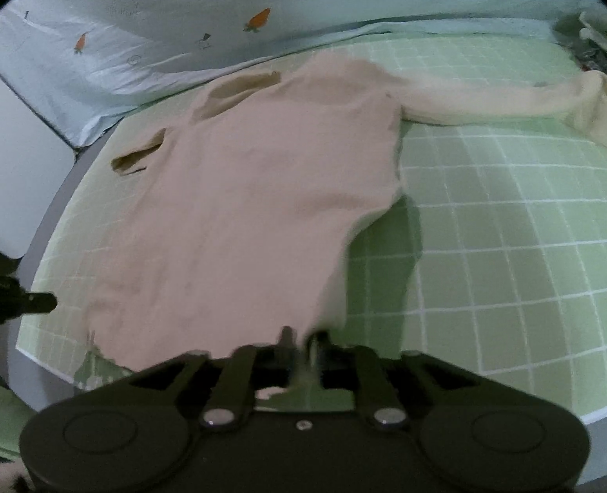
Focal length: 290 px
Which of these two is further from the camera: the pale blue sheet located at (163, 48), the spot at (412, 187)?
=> the pale blue sheet located at (163, 48)
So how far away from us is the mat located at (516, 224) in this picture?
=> approx. 7.5 inches
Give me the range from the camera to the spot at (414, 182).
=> approx. 9.4 inches
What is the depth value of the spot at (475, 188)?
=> approx. 8.6 inches
